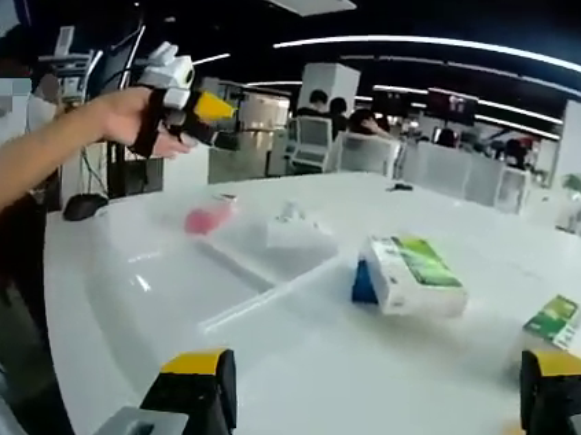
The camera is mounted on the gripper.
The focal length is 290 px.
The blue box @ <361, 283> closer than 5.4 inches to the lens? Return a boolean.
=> False
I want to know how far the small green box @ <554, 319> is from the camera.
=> 6.7 inches.
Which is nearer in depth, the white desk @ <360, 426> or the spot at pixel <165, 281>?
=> The white desk @ <360, 426>.
